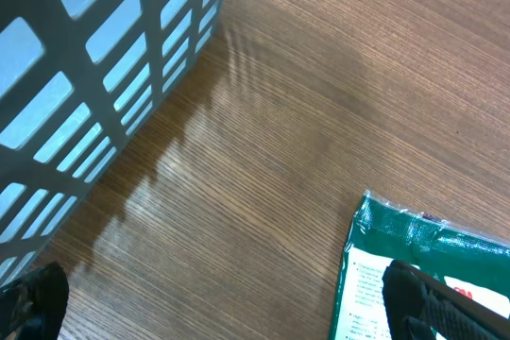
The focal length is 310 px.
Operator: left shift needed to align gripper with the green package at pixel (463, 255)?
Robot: No.
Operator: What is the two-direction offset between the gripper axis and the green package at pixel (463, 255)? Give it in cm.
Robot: right by 18.6 and down by 9.3
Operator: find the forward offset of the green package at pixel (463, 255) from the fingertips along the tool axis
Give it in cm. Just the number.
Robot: 11.5
